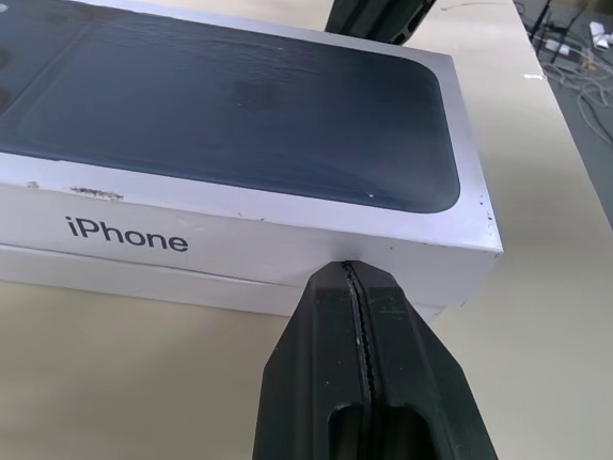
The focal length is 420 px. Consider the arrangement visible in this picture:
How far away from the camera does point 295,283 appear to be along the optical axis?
0.349 feet

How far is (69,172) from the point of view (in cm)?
9.0

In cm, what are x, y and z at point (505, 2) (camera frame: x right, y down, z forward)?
(16.0, -18.3, 33.7)

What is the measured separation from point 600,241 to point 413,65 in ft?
0.373

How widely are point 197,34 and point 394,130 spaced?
0.071 meters

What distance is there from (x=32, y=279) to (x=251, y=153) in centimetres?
7.4

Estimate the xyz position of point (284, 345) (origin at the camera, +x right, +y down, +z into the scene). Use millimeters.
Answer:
(-4, 19, 69)

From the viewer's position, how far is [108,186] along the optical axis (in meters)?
0.089

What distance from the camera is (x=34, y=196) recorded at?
8.9cm

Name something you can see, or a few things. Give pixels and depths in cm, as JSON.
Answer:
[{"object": "white box", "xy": [125, 278], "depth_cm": 11.1}]

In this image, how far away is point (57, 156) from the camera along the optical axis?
9.3cm

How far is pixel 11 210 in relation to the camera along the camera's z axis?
9.4cm

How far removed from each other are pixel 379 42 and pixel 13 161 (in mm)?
124

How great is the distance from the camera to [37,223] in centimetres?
9.6

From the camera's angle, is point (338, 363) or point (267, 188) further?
point (267, 188)

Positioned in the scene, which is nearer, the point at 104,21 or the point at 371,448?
the point at 371,448

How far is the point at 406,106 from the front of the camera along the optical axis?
0.425 ft
